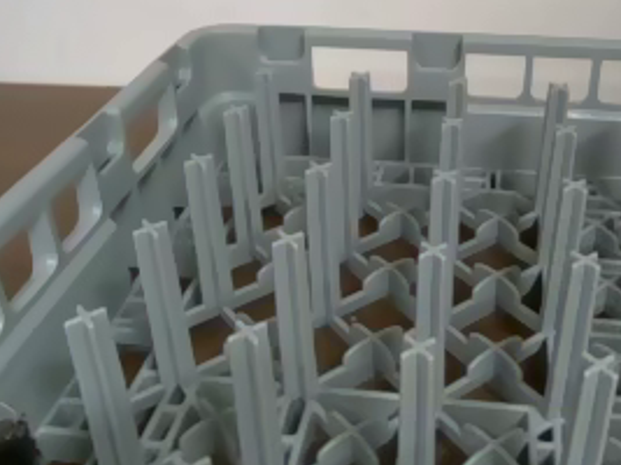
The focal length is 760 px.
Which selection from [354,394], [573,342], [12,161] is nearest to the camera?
[573,342]

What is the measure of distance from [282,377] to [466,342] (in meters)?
0.084

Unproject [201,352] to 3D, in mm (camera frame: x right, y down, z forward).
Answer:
(-49, 55, 364)

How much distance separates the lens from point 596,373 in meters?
0.215

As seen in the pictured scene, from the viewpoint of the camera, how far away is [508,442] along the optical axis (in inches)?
11.13

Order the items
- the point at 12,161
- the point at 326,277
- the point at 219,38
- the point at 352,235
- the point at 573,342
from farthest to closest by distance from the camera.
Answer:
1. the point at 12,161
2. the point at 219,38
3. the point at 352,235
4. the point at 326,277
5. the point at 573,342

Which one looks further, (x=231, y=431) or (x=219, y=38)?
(x=219, y=38)

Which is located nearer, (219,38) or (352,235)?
(352,235)

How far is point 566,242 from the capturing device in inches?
12.54

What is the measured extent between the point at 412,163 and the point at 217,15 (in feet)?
0.772

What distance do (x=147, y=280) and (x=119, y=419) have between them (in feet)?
0.178

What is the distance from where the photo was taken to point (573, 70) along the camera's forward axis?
1.579 feet

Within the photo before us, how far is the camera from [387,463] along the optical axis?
11.56 inches

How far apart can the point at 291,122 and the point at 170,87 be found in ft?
0.313

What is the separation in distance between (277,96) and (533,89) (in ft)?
0.555

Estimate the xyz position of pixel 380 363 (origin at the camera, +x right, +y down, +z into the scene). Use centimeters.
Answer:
(3.1, 5.7, 33.2)

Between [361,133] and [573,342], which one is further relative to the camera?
[361,133]

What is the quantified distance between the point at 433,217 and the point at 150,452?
0.479ft

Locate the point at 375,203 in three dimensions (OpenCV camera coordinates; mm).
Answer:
(40, -18, 454)

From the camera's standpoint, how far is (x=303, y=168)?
1.617 ft

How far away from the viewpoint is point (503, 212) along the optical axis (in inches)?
17.44

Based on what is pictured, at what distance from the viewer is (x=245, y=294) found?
1.260 feet

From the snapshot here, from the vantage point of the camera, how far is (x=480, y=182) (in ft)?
1.504
